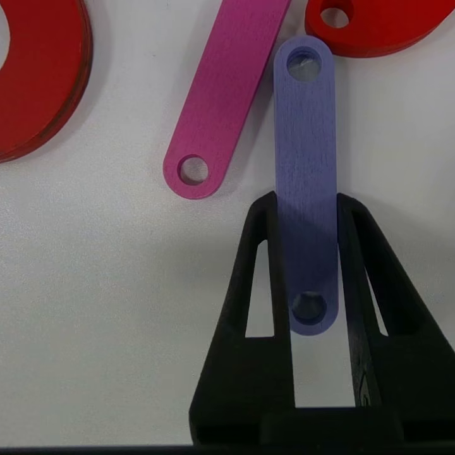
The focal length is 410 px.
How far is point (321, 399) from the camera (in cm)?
12.8
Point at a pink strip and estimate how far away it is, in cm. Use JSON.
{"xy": [222, 94], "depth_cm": 11.8}
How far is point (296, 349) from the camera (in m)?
0.13
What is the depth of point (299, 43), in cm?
11.3
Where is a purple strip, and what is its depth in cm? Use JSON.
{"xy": [305, 127], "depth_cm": 11.0}
